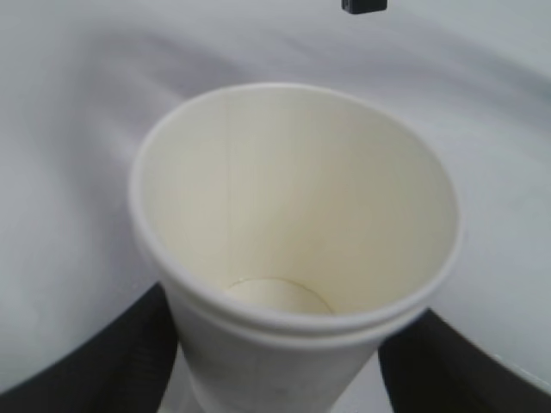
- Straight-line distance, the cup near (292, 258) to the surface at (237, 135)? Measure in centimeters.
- 5.9 cm
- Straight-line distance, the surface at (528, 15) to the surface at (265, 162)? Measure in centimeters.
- 56.9 cm
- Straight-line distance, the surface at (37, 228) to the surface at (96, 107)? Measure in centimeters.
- 10.0 cm
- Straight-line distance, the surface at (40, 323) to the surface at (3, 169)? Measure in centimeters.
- 9.6 cm
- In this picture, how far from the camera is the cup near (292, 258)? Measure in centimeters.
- 15.5 cm
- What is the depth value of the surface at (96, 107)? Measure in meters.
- 0.267 m
